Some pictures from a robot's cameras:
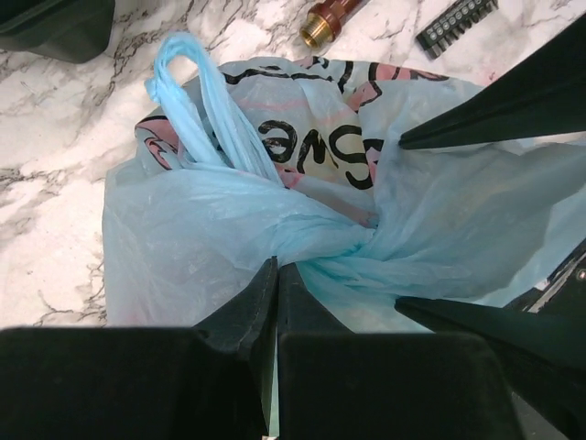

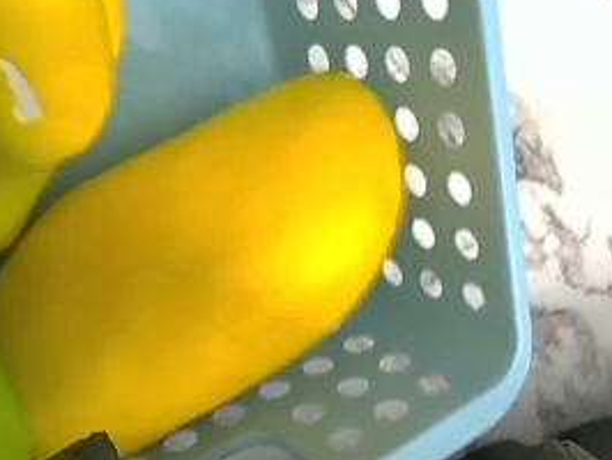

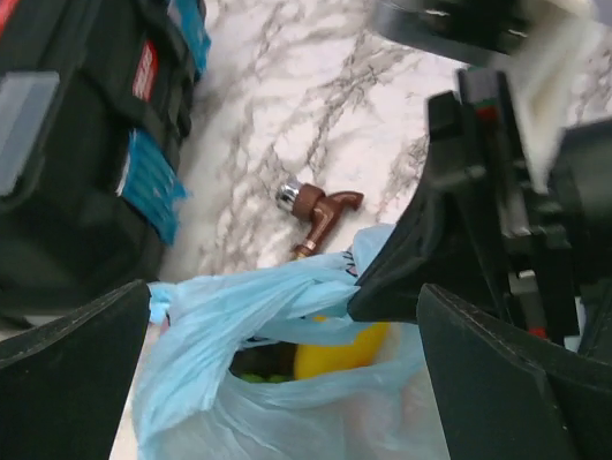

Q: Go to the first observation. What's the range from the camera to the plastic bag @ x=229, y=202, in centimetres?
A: About 15 centimetres.
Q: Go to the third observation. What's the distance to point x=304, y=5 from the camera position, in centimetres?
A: Depth: 68 centimetres.
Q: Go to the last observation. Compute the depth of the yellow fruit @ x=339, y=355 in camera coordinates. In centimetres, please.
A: It's 30 centimetres away.
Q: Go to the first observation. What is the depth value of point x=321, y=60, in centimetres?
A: 25 centimetres from the camera.
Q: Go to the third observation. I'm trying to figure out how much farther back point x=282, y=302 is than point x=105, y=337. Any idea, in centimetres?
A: Approximately 11 centimetres.
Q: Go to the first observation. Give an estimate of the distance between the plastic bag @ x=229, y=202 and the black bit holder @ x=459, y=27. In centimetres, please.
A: Estimated: 26 centimetres.
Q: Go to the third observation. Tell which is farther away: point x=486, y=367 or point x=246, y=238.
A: point x=246, y=238
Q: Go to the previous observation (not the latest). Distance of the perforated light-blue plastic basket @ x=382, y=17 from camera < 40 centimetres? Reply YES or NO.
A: YES
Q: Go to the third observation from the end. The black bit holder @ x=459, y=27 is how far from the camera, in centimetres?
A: Estimated at 29 centimetres.
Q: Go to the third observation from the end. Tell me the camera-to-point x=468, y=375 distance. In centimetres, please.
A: Estimated at 3 centimetres.
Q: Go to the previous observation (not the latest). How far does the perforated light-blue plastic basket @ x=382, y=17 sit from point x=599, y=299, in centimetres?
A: The distance is about 20 centimetres.
